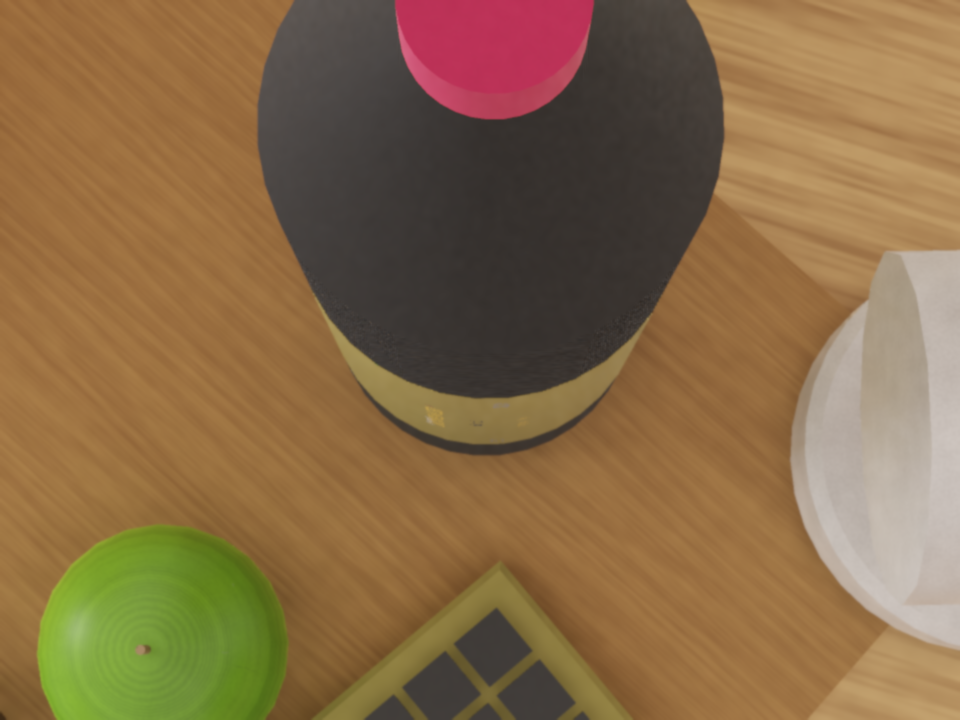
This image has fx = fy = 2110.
From the camera's viewpoint, is the bottle at [489, 196] closer in than the spot at pixel [853, 392]? (Y/N) Y
is the spot at pixel [402, 11] nearer to camera compared to the spot at pixel [652, 369]
(Y/N) Y
Tell me if the spot at pixel [603, 366] is beyond 0.7 metres from the camera. (Y/N) N
If I'm looking through this camera, how far away is the spot at pixel [717, 498]? Looks like 0.621 metres.
Distance, the spot at pixel [848, 379] to the bottle at [489, 196]? 0.258 metres or so.
At what distance from the camera does the spot at pixel [646, 570] appear? About 0.618 metres from the camera.
Find the depth of the spot at pixel [848, 379]. Close to 0.590 metres.
